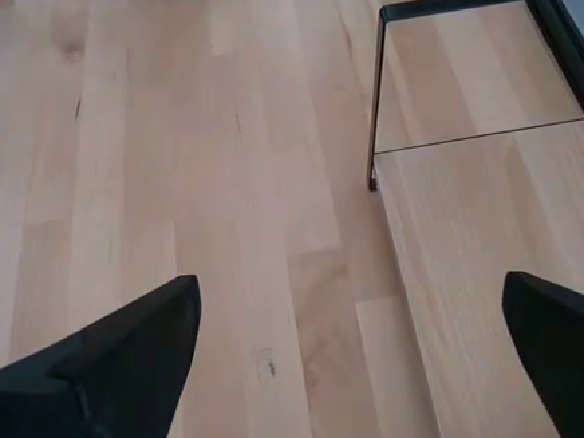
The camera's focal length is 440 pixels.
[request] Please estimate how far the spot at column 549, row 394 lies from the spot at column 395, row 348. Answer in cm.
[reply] 24.2 centimetres.
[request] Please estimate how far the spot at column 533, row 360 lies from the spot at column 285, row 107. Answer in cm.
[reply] 36.7 centimetres.
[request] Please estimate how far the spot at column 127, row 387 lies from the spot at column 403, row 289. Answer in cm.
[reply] 24.7 centimetres.
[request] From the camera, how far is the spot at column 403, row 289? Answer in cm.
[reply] 29.7 centimetres.
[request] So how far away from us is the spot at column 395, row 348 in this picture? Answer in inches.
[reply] 12.6 inches.
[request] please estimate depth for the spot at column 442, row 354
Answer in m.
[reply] 0.274 metres.
